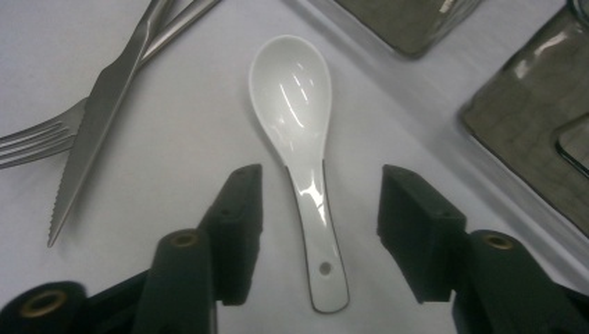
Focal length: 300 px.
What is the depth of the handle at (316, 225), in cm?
14.4
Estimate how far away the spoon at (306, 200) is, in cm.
15.5
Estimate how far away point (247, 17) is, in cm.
18.7
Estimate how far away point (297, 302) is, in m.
0.14
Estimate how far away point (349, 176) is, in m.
0.16
